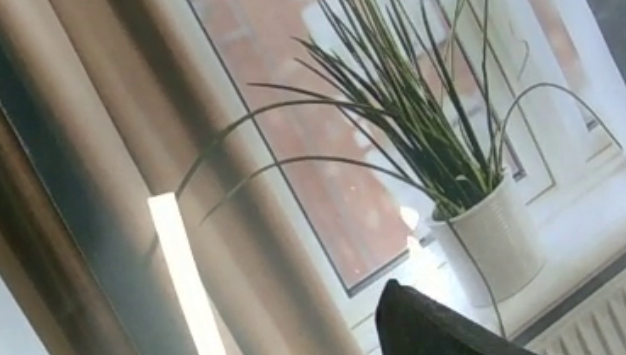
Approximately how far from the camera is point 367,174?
31.3cm

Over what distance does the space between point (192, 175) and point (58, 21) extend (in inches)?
3.00

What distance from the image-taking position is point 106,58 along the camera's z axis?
26.7 centimetres

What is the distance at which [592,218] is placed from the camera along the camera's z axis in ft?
1.190

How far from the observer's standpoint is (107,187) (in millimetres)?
267

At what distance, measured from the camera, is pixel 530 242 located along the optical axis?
1.142 ft

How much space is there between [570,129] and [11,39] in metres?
0.247

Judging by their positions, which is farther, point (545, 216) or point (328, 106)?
point (545, 216)

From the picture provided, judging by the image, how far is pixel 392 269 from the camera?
0.318 m

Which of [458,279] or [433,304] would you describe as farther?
[458,279]

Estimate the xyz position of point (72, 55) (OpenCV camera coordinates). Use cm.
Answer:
(-8.9, -4.5, 26.2)

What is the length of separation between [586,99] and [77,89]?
0.231 m

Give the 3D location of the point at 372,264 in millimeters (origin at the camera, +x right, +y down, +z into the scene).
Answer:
(23, 36, 314)

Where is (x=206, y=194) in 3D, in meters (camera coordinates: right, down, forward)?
(-0.042, 0.007, 0.283)

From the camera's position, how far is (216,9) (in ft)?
0.940

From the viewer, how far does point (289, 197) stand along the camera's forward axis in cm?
29.8

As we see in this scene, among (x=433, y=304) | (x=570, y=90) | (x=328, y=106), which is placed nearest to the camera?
(x=433, y=304)

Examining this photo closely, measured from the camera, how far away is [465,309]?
13.13 inches

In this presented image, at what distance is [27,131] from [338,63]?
0.419ft

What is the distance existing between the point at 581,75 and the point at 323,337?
6.68 inches

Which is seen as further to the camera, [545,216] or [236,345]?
[545,216]

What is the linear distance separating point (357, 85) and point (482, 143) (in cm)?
6.5

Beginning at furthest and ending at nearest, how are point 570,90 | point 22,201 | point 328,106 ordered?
point 570,90 > point 328,106 > point 22,201
